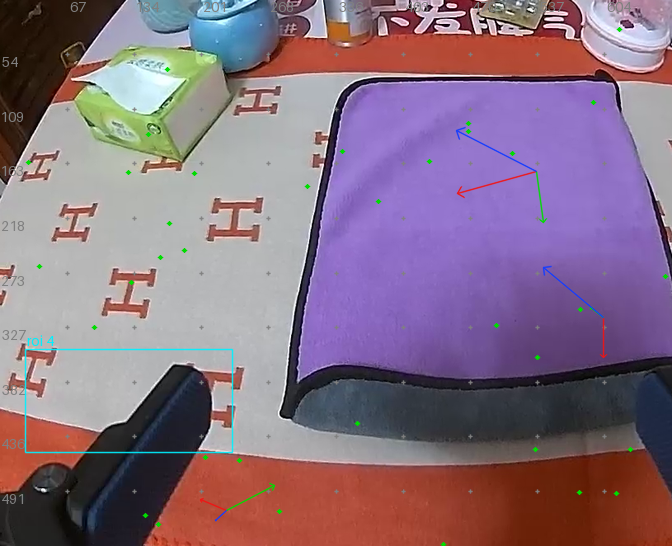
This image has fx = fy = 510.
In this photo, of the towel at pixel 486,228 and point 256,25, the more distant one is point 256,25.
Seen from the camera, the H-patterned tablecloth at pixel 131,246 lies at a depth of 42.4 centimeters.
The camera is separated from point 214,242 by 41.5 centimeters.
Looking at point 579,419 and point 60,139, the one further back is point 60,139.
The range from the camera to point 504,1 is 54.1 centimeters.
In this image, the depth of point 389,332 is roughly 35.1 centimeters.
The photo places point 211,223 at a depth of 42.5 centimeters.
